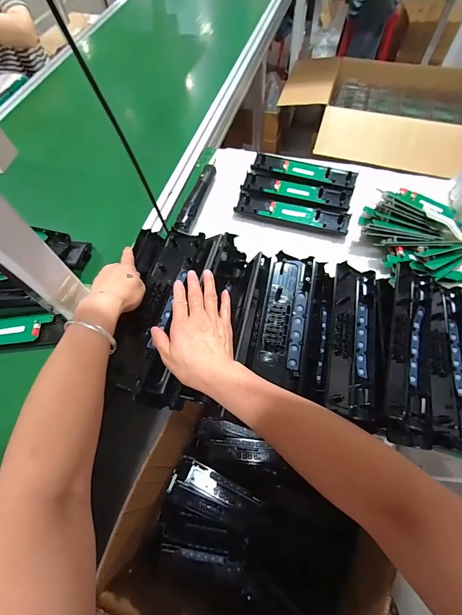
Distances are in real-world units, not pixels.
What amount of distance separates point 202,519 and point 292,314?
805mm

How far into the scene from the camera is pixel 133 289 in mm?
385

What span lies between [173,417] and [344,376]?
0.49 meters

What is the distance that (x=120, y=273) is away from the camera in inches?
15.48

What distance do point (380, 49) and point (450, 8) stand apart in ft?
1.42

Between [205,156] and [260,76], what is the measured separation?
2.476 ft

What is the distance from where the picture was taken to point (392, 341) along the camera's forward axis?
17.16 inches

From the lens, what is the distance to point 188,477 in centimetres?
94.2

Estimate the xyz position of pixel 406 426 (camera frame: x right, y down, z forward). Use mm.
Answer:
(237, 162, 409)

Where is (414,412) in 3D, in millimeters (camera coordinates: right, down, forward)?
(252, 144, 413)

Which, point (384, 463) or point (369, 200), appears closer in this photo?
point (384, 463)

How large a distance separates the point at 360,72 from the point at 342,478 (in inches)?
78.55

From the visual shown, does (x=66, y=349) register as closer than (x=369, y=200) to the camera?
Yes

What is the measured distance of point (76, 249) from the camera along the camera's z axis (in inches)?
24.36

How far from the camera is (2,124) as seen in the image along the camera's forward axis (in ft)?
2.97

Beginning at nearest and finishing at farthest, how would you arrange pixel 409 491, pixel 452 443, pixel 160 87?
pixel 409 491 < pixel 452 443 < pixel 160 87

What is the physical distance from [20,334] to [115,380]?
0.915 feet

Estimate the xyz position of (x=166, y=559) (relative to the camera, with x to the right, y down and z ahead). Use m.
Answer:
(-0.188, 0.736, 0.881)

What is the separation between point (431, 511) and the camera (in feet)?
0.74

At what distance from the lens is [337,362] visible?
45.2 cm

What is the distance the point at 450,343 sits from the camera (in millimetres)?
470

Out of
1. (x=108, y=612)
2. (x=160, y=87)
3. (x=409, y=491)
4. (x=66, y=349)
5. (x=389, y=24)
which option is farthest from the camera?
(x=389, y=24)

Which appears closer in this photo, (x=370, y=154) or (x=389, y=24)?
(x=370, y=154)
